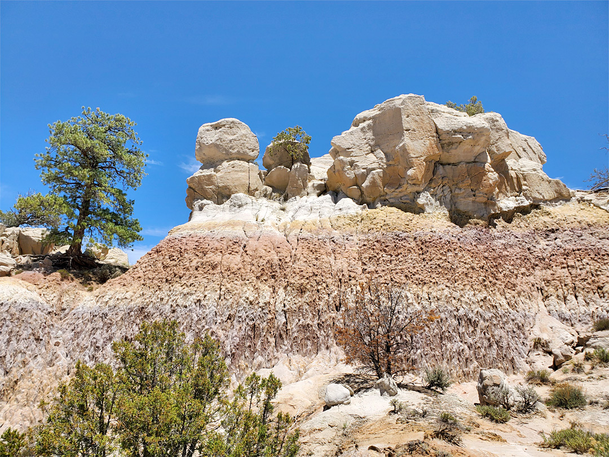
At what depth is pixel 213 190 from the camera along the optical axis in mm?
23406

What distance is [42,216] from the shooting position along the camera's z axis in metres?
22.8

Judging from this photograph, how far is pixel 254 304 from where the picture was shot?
54.2 ft

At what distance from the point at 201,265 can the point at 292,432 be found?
9463 millimetres

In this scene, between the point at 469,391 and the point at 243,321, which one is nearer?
the point at 469,391

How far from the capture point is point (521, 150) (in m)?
24.5

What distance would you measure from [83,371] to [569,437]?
424 inches

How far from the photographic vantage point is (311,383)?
1367 cm

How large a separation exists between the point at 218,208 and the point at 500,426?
17.5 metres

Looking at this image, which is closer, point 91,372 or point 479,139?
point 91,372

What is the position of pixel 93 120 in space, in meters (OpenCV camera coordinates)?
(-12.11, -6.21, 21.72)

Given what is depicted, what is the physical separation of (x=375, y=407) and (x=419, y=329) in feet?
15.4

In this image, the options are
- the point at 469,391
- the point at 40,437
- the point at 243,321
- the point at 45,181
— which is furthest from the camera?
the point at 45,181

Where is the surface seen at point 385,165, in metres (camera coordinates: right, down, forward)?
(4.55, -3.57, 21.25)

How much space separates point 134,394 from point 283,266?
10.8 metres

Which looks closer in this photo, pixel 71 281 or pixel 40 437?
pixel 40 437

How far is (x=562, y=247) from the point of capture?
18609mm

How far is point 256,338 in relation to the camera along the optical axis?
15.8 meters

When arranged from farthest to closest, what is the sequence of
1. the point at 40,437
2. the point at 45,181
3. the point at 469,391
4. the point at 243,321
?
1. the point at 45,181
2. the point at 243,321
3. the point at 469,391
4. the point at 40,437

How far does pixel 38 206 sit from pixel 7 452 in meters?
16.8

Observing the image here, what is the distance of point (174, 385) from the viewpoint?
8367 mm

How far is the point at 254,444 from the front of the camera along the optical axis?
7.54 metres

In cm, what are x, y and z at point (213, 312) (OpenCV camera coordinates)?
(-391, 362, 1623)
